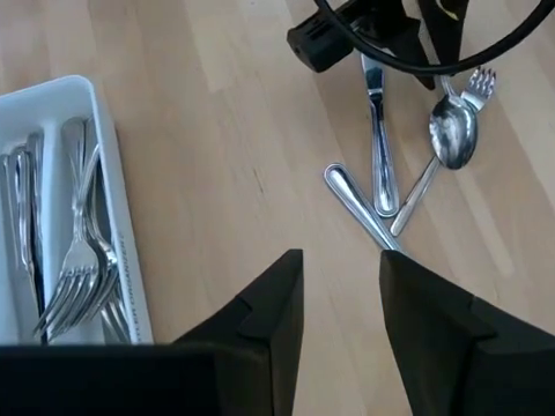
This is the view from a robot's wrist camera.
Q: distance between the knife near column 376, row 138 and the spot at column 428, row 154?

4.5 cm

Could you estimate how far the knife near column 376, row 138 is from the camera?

31.2 cm

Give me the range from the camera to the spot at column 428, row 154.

30.5 cm

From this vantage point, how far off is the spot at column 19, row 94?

32.1 cm

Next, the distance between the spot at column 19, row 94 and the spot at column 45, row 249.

13.3 cm

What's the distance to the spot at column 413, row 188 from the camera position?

29.9 cm

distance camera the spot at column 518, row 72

31.0 cm

